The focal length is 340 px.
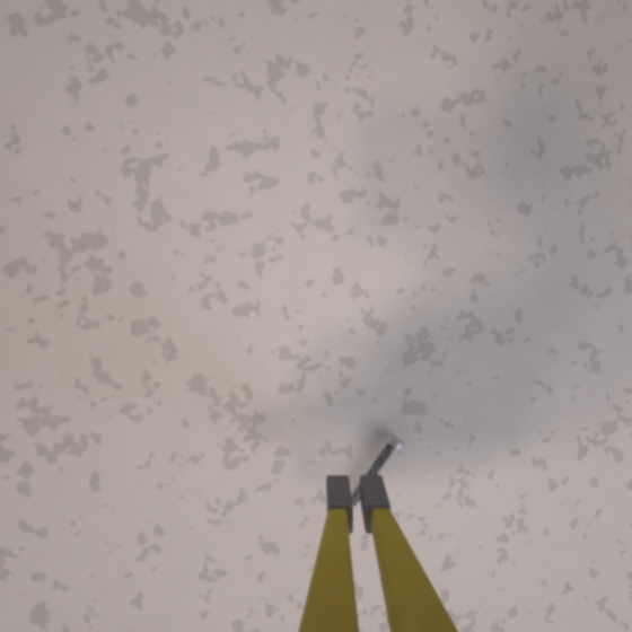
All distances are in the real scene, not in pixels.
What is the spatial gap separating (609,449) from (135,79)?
241mm

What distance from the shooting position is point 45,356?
12.5cm

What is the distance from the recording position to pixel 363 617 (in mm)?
143

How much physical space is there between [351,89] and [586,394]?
15.8 cm

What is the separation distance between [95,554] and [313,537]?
8.4 centimetres

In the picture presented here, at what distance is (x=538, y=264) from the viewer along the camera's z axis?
14.1 cm

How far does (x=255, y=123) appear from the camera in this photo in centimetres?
12.7

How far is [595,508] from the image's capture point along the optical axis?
5.91 inches

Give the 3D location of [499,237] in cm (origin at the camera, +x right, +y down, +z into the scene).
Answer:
(7.4, -3.2, 13.8)

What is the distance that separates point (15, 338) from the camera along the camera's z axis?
12.4 cm

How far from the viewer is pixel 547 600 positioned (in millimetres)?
151

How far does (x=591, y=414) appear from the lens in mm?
147

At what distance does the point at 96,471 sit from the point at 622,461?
0.218m

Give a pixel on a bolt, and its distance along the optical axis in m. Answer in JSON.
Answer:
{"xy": [379, 462], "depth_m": 0.134}

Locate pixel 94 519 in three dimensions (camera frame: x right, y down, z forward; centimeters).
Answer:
(-8.4, 7.8, 13.0)
